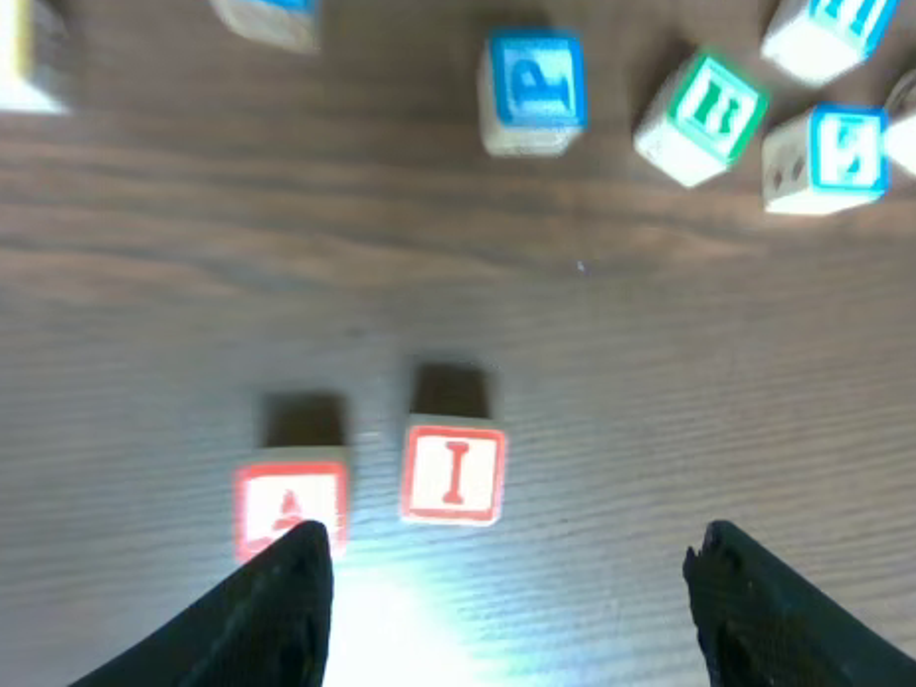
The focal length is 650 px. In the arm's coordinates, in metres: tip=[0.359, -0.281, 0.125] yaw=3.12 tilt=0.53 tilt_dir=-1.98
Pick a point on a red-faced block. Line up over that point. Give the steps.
Red-faced block: at (458, 448)
Where the gripper would land: (431, 450)
Error right in the image: about 0.008 m
Error up in the image: about 0.001 m
Image right, in the arm's axes = (cos(yaw), sin(yaw)) = (cos(3.12), sin(3.12)) = (-1.000, 0.022)
Image up, in the arm's axes = (-sin(yaw), cos(yaw)) = (-0.022, -1.000)
Move = error right * image right + error up * image up = 0.008 * (-1.000, 0.022) + 0.001 * (-0.022, -1.000) = (-0.008, -0.001) m
Target = tip + move = (0.359, -0.281) + (-0.008, -0.001) = (0.351, -0.282) m
Distance to move = sqrt((-0.008)^2 + (-0.001)^2) = 0.008 m
Already lined up (within 0.02 m)? 0.008 < 0.02, so yes
